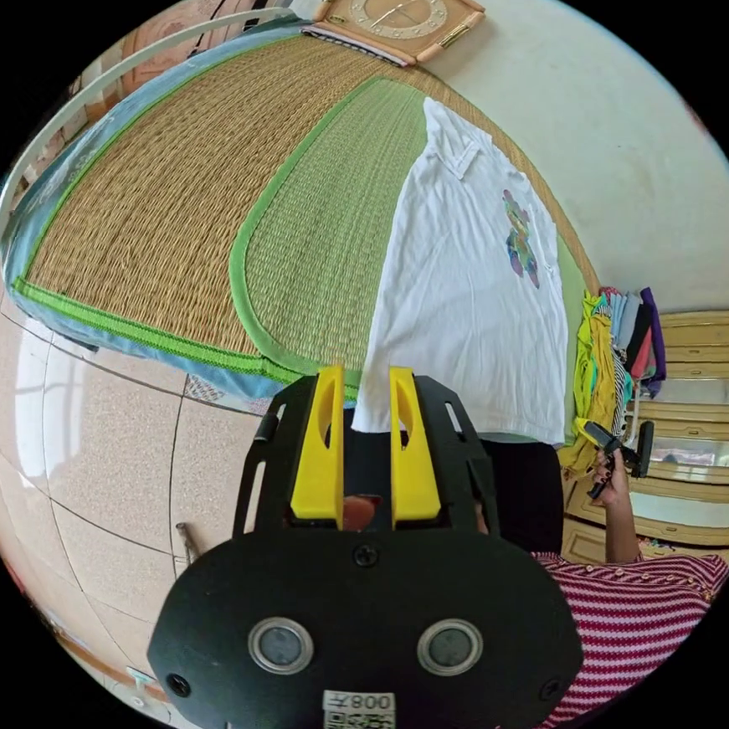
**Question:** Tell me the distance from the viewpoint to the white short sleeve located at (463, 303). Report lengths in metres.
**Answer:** approximately 0.32 metres

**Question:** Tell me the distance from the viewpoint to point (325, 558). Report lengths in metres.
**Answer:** approximately 0.04 metres

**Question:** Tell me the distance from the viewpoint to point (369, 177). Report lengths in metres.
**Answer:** approximately 0.27 metres

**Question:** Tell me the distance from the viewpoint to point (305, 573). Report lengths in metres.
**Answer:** approximately 0.04 metres

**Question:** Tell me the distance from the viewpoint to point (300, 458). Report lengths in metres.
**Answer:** approximately 0.07 metres

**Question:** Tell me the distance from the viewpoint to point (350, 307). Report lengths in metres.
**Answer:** approximately 0.24 metres

